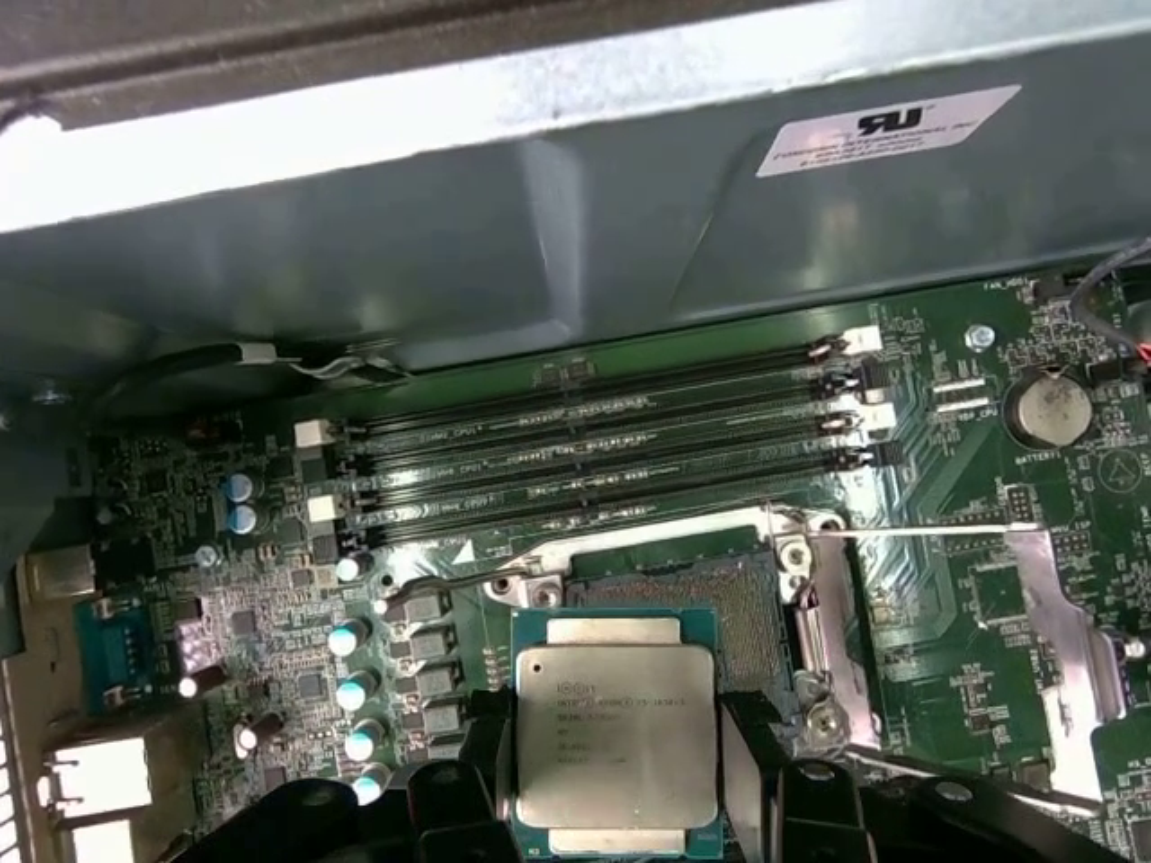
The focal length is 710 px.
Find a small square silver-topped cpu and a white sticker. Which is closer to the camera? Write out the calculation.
Small square silver-topped cpu: pixel (614, 718), depth ≈ 14.7 cm
White sticker: pixel (912, 126), depth ≈ 9.3 cm
Compare the depths: 9.3 < 14.7
Answer: white sticker
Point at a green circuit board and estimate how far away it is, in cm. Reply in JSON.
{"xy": [457, 468], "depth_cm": 20.2}
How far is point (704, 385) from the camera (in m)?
0.201
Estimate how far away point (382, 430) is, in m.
0.202
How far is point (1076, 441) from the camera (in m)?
0.200
